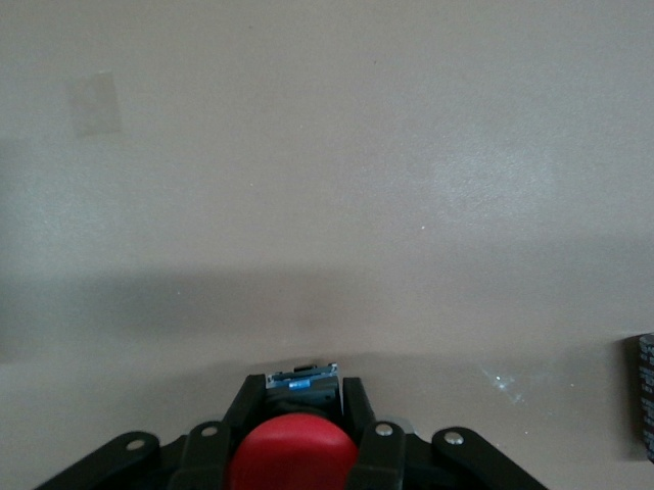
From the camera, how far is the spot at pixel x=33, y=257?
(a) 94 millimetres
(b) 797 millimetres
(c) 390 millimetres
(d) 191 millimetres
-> d
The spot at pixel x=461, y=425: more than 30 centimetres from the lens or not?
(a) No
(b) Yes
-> a
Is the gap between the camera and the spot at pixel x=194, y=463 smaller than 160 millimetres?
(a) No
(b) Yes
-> b
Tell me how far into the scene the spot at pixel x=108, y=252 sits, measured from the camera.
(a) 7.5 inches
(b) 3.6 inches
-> a
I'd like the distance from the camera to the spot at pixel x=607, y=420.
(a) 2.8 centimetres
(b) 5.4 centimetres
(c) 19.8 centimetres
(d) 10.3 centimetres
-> c
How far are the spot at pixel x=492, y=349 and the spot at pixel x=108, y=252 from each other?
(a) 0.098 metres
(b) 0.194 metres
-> b
